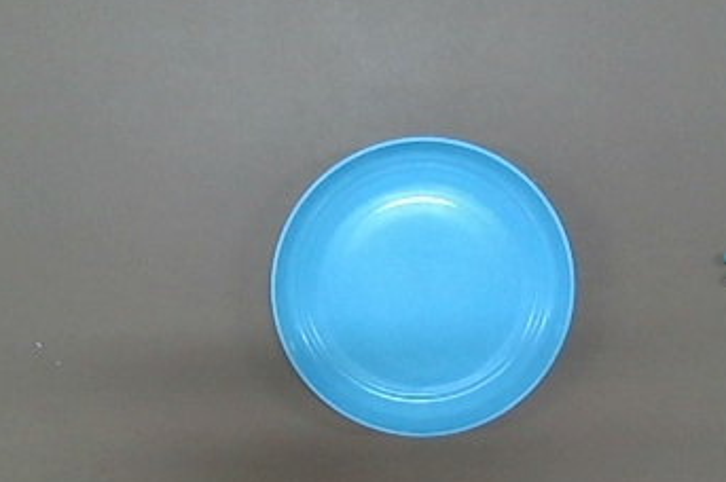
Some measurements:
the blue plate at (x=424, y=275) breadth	7.8 inches
